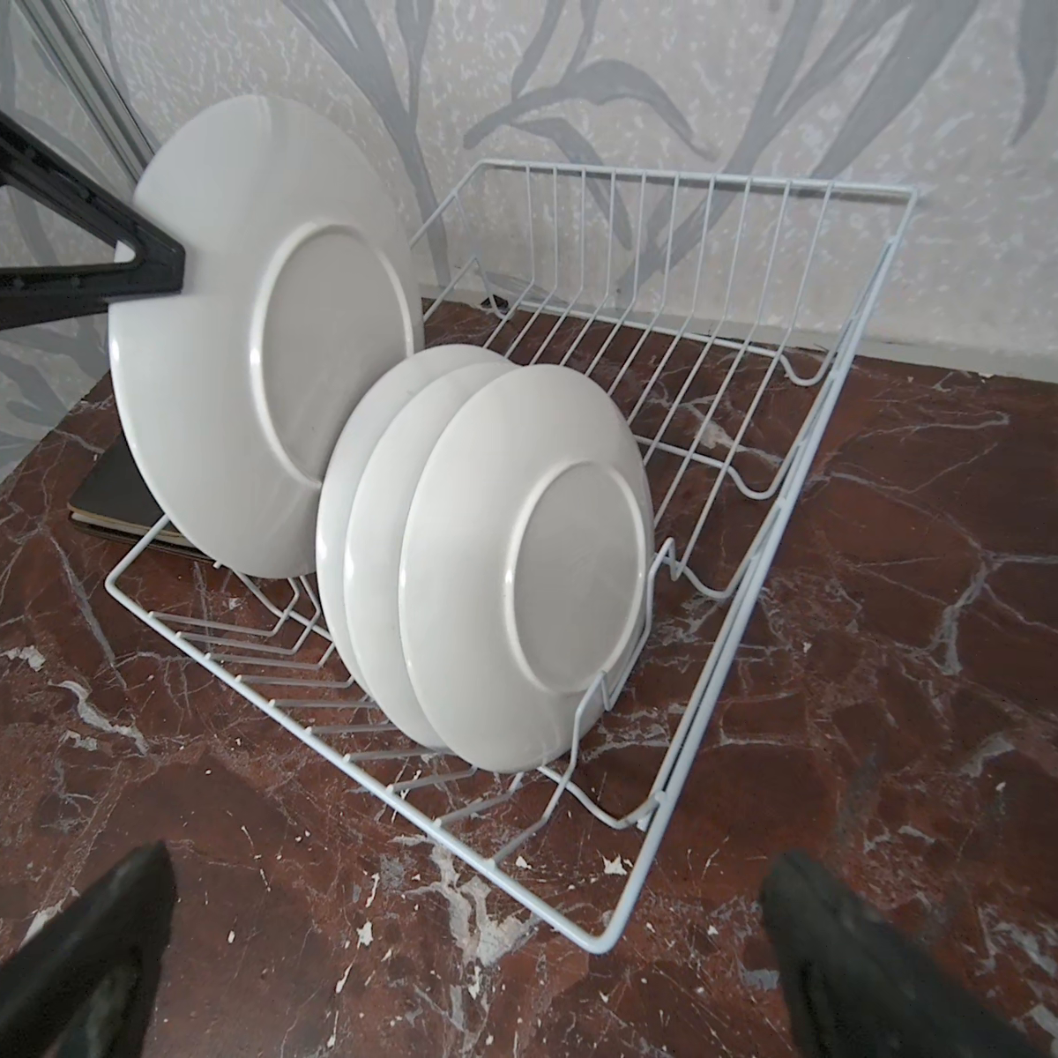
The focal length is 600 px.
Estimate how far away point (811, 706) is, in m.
0.341
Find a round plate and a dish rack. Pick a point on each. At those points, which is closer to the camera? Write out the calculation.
Round plate: pixel (248, 361), depth ~ 23.7 cm
Dish rack: pixel (695, 288), depth ~ 52.9 cm
Comparison: 23.7 < 52.9
Closer to the camera: round plate
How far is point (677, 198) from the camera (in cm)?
48.4
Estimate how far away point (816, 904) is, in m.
0.079
